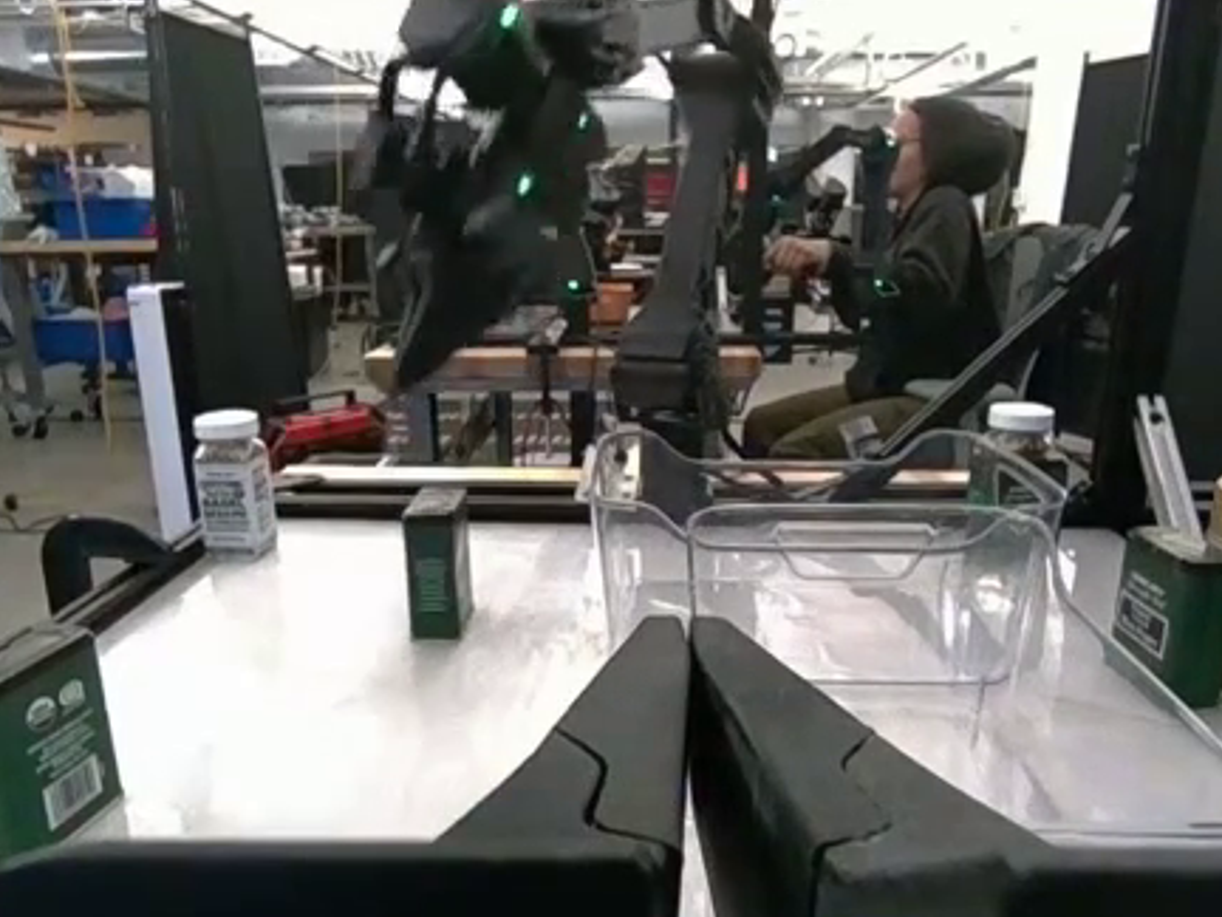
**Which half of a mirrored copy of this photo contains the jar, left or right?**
right

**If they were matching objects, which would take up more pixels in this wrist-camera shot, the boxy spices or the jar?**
the boxy spices

